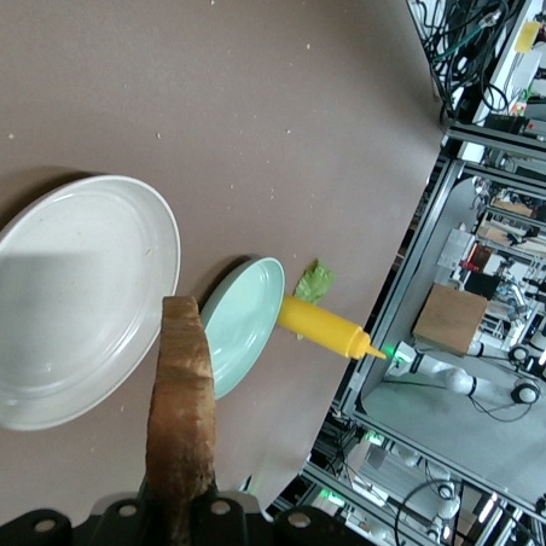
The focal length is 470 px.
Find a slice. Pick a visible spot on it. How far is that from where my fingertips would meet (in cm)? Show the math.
Where the fingertips would meet: at (182, 471), depth ≈ 16.4 cm
Slice: at (181, 412), depth ≈ 12.0 cm
Forward = object depth − fingertip depth = 12.0 − 16.4 = -4.4 cm
Right of the fingertips ≈ 0.3 cm
Down from the fingertips ≈ -3.2 cm
Straight-line distance = √(forward² + right² + down²) = √((-4.4)² + 0.3² + (-3.2)²) = 5.4 cm
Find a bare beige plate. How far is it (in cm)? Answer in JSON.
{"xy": [64, 302], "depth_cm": 34.5}
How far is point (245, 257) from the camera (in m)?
0.583
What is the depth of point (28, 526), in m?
0.107
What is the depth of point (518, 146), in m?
1.219
